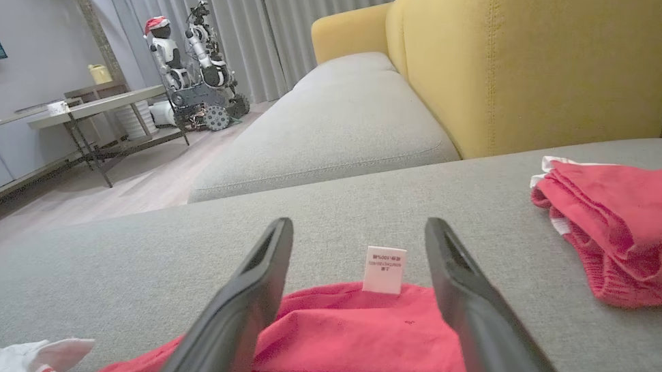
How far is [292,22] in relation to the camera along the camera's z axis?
3.472 metres

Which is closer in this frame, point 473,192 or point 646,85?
point 473,192

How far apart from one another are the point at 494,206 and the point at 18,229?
2233mm

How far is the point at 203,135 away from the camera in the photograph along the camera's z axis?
282.3 centimetres

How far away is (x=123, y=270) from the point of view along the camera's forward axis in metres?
0.354

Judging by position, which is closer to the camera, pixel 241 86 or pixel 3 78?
pixel 3 78

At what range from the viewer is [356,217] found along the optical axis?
338 mm

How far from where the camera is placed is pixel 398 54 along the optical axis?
1.729 m

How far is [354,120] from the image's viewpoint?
769 millimetres

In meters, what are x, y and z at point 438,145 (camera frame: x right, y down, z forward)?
(0.208, -0.078, 0.642)

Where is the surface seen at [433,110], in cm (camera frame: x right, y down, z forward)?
(27.8, -20.4, 90.2)

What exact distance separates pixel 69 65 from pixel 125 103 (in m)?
1.317

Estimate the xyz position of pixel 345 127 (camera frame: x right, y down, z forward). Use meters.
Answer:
(0.034, -0.129, 0.743)

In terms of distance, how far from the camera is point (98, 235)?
476mm

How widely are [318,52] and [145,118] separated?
5.752 ft

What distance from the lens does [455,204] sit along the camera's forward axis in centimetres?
32.4

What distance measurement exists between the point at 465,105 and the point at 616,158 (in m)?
0.275

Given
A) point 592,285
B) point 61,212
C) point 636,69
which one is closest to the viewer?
point 592,285

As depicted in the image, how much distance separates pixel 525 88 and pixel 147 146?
2.540 metres

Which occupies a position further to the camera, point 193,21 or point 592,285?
point 193,21

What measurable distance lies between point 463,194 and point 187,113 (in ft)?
10.236

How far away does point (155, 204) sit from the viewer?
162.8 centimetres

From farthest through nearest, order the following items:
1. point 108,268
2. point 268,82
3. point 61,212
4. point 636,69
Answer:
1. point 268,82
2. point 61,212
3. point 636,69
4. point 108,268
